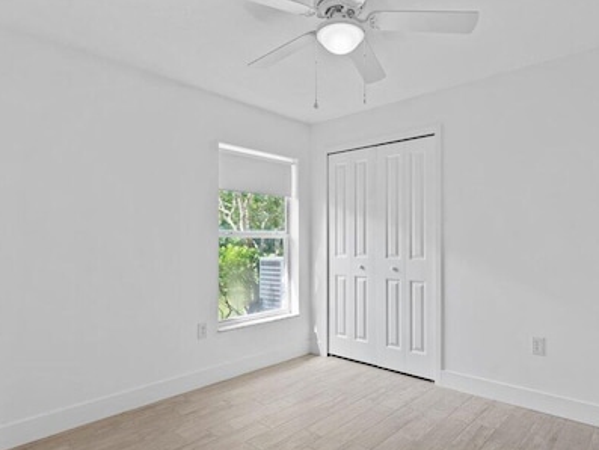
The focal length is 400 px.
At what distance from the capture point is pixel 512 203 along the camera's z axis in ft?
9.14

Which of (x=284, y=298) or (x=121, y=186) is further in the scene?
(x=284, y=298)

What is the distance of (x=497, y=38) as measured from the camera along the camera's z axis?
2.39 m

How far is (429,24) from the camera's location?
1.85 m

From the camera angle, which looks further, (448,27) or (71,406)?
(71,406)

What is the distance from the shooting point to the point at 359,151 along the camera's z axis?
383cm

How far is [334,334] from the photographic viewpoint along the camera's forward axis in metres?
4.04

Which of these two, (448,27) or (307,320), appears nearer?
(448,27)

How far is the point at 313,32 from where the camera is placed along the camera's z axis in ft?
6.93

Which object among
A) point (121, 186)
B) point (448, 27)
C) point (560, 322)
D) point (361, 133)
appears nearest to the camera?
point (448, 27)

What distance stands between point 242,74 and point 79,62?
1021 mm

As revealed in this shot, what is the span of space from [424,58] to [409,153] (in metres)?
0.90

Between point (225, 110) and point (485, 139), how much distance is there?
2144mm

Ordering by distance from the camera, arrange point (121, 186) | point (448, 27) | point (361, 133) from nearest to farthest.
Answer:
point (448, 27)
point (121, 186)
point (361, 133)

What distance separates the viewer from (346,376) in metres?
3.43

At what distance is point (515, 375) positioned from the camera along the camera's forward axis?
2.71 meters

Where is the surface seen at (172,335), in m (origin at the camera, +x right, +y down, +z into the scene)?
(-0.95, 0.86, 3.23)

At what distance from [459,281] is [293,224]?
180cm

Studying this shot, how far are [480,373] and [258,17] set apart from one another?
2.83 meters

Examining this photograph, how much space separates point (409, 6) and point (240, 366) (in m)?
3.00

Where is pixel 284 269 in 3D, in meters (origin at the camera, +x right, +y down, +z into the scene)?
(-0.13, 0.46, 4.18)

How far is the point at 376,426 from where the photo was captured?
250 centimetres

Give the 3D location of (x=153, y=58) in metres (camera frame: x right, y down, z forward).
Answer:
(-0.95, -1.11, 2.92)
